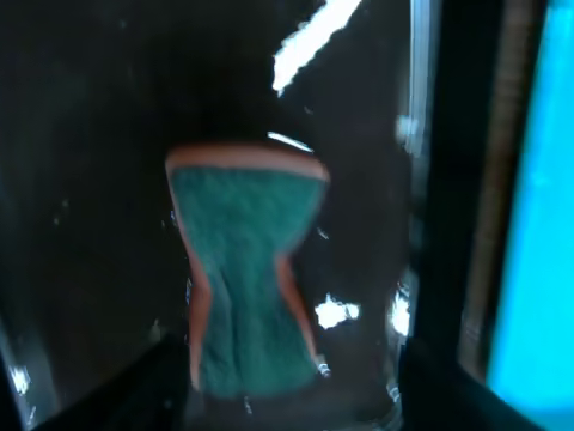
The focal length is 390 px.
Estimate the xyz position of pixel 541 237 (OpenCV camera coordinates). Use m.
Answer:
(0.116, 0.010, 0.173)

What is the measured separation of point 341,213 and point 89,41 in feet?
0.355

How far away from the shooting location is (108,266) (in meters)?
0.154

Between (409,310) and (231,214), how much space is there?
100mm

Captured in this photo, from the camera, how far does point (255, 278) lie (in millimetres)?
134

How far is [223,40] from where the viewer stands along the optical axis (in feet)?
0.436

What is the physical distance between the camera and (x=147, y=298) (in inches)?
6.32

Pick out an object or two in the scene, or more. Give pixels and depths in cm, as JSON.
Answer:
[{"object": "sponge", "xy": [246, 269], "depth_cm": 13.2}]

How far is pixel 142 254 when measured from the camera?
0.154 meters

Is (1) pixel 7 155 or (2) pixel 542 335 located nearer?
(1) pixel 7 155

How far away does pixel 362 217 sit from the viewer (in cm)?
16.0

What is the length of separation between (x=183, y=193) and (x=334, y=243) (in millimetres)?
68

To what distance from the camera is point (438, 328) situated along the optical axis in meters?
0.174

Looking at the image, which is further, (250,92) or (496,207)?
(496,207)

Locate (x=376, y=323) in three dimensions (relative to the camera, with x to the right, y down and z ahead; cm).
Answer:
(4.1, 5.0, 17.7)

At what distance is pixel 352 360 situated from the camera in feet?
0.598

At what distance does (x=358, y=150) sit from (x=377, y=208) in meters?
0.026

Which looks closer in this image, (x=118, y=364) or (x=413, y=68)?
(x=413, y=68)
